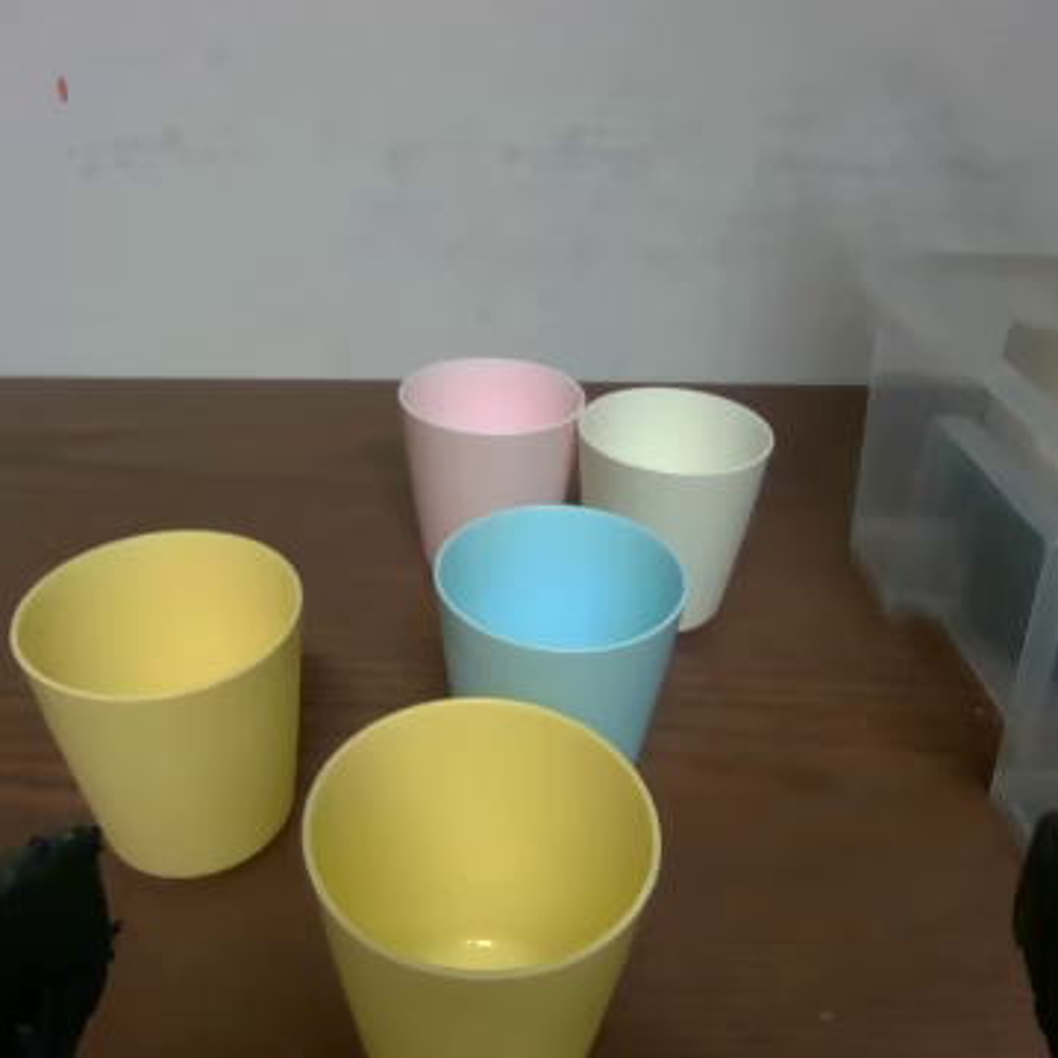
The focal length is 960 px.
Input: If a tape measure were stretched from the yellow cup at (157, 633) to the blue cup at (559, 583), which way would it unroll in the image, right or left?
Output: Right.
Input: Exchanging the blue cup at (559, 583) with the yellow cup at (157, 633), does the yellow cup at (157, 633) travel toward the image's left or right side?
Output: Right.
